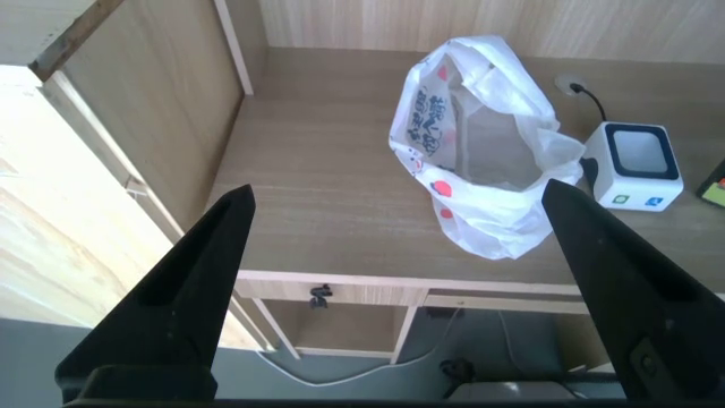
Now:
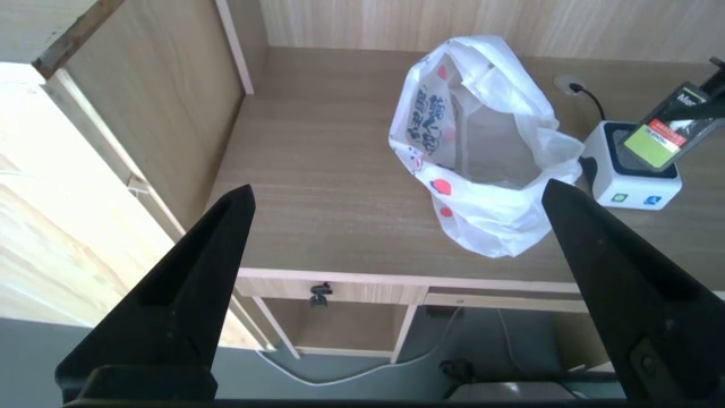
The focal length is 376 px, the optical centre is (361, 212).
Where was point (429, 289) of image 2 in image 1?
[430, 291]
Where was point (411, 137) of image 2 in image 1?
[411, 138]
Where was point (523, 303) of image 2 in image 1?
[524, 304]
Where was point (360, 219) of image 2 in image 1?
[360, 220]
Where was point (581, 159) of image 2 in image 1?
[582, 160]
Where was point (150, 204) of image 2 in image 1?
[148, 206]
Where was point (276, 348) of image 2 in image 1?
[276, 349]
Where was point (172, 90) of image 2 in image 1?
[171, 91]
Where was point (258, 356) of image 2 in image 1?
[258, 357]
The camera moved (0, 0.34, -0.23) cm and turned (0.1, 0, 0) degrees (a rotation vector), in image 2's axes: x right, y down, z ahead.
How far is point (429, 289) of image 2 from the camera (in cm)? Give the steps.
In image 1: (430, 291)
Lens distortion: small
Corrected for the turn = (430, 291) rotated by (-0.1, 0, 0) degrees = (430, 292)
Parallax in y = 292 - 289 = 3 px, too small to triangulate
Depth: about 55.4 cm
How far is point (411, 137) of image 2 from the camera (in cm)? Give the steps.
In image 1: (411, 138)
Lens distortion: small
Corrected for the turn = (411, 138) rotated by (-0.1, 0, 0) degrees = (411, 139)
Parallax in y = 139 - 137 = 2 px, too small to triangulate
Depth: about 54.3 cm
